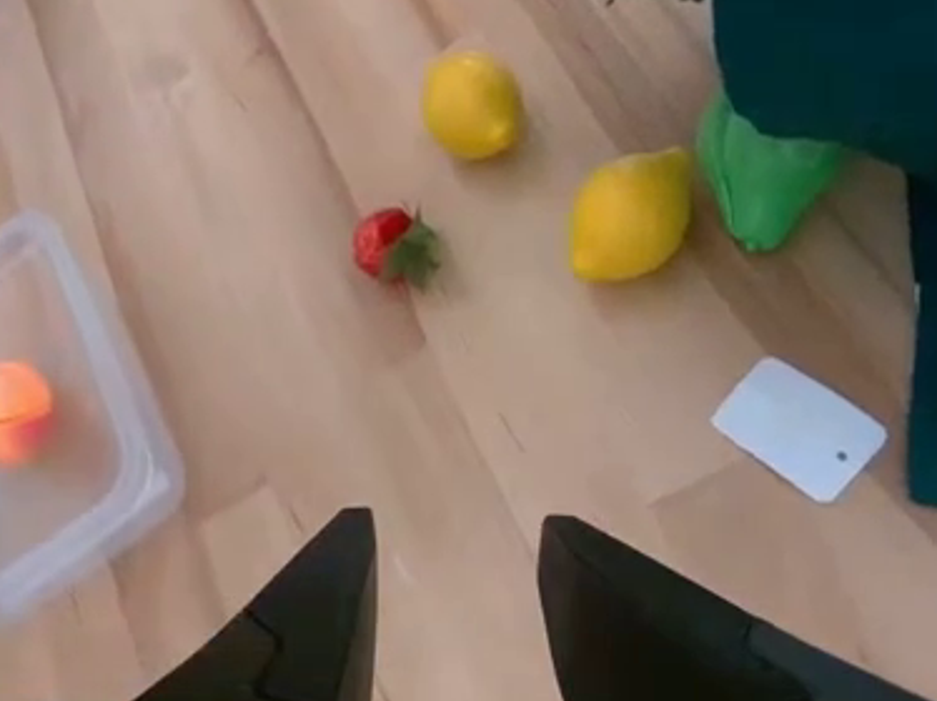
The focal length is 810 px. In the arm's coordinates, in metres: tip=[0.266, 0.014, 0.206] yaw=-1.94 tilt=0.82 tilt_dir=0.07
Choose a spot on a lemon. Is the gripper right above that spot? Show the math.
Lemon: pixel (632, 206)
Spot straight below the gripper: (638, 653)
Error right in the picture ≈ 0.021 m
Error up in the picture ≈ 0.155 m
Picture right, in the arm's axes = (cos(yaw), sin(yaw)) = (cos(-1.94), sin(-1.94)) = (-0.361, -0.933)
Picture up, in the arm's axes = (-sin(yaw), cos(yaw)) = (0.933, -0.361)
Move = error right × picture right + error up × picture up = 0.021 × (-0.361, -0.933) + 0.155 × (0.933, -0.361) = (0.137, -0.076) m
Goal = tip + move = (0.266, 0.014) + (0.137, -0.076) = (0.403, -0.062) m
Distance to move = √(0.137² + (-0.076)²) = 0.157 m
Lined up (within 0.02 m)? 0.157 ≥ 0.02, so no
